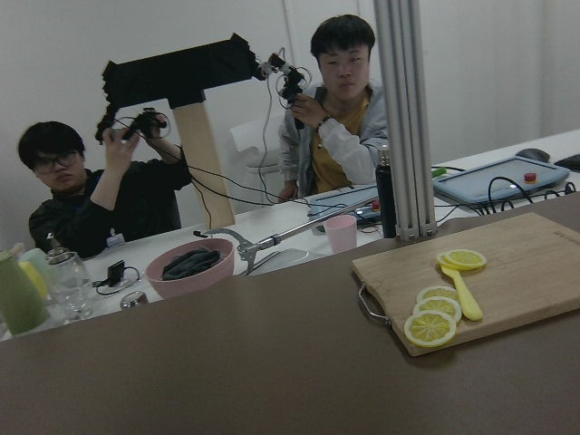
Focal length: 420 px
[INFO] pixel 457,68 depth (from camera): 2.62m
[INFO] depth order pixel 340,101 vs pixel 273,362 - farther: pixel 340,101
[INFO] pixel 40,217 depth (from camera): 1.44m
